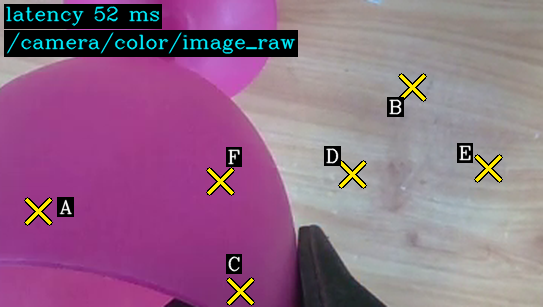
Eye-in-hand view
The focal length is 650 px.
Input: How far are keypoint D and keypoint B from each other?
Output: Roughly 4.5 cm
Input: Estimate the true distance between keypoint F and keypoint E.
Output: Roughly 19.4 cm
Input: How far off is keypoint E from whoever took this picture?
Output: Roughly 27.3 cm
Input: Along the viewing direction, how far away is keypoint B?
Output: Roughly 25.8 cm
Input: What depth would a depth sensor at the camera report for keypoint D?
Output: Roughly 27.5 cm
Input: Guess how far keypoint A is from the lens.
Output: Roughly 8.7 cm
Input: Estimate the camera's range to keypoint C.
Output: Roughly 9.1 cm
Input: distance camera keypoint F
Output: Roughly 10.6 cm
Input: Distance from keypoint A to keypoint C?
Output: Roughly 2.9 cm
